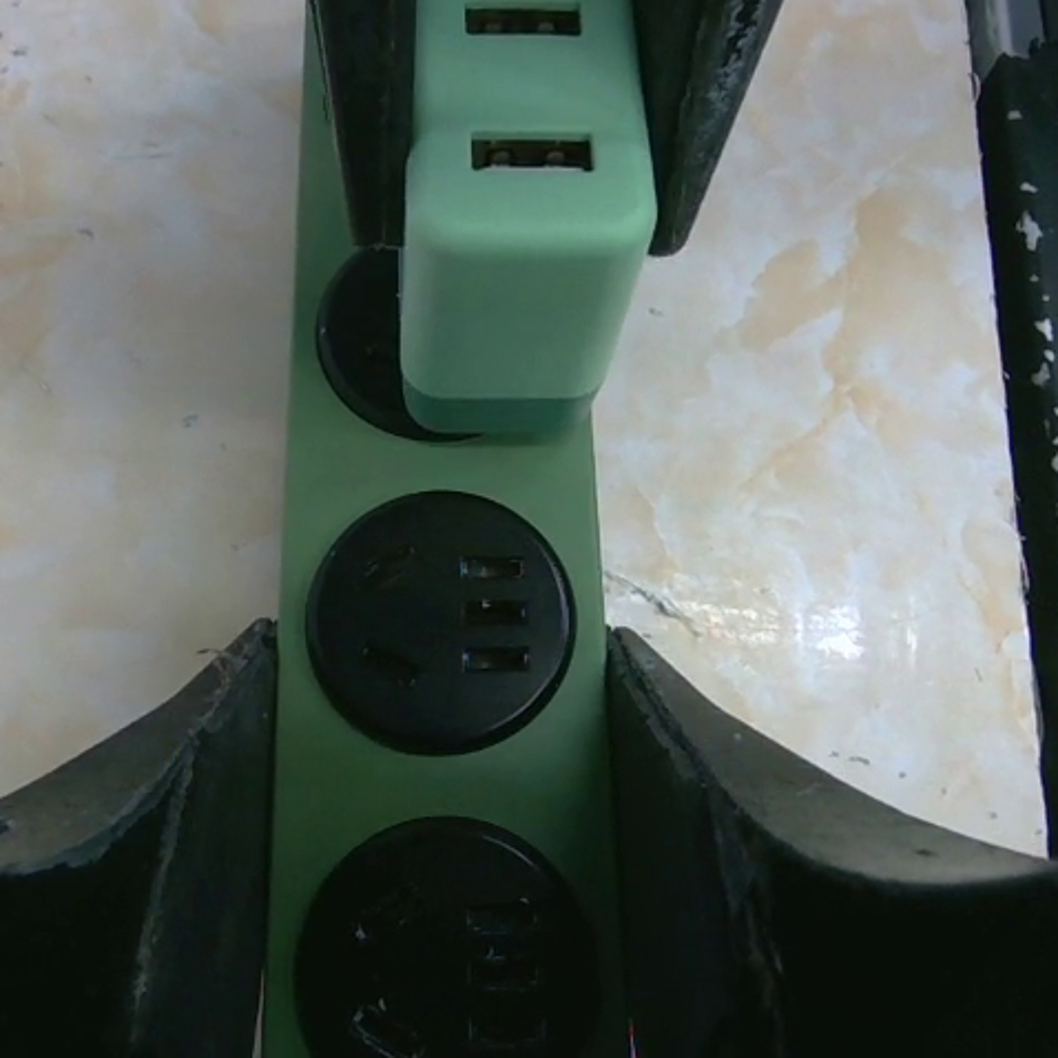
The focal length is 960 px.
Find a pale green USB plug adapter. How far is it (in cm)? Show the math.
Location: (530, 200)
Opposite edges: (406, 214), (654, 214)
Apparent size = 654 - 406 = 248 px
Physical size ≈ 2.5 cm
Depth = focal length * physical size / apparent size = 960 * 2.5 / 248 = 9.7 cm
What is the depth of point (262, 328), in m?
0.189
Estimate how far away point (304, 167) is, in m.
0.160
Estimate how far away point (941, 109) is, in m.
0.213
